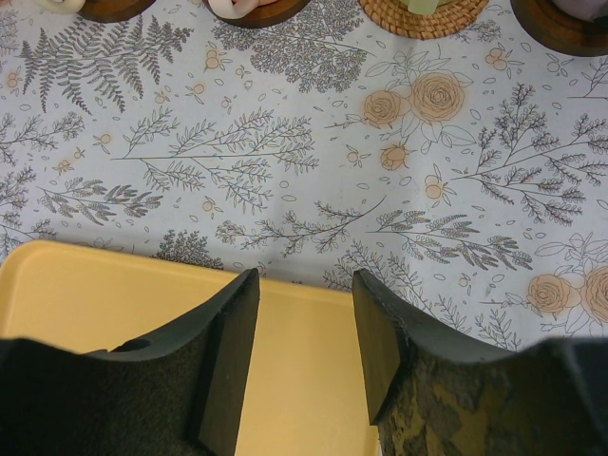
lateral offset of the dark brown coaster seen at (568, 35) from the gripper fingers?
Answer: right by 18.3 cm
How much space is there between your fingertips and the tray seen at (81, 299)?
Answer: 22.8 cm
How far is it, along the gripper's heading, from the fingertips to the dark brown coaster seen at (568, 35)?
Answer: 19.0 cm
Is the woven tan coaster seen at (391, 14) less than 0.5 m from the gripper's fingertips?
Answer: yes
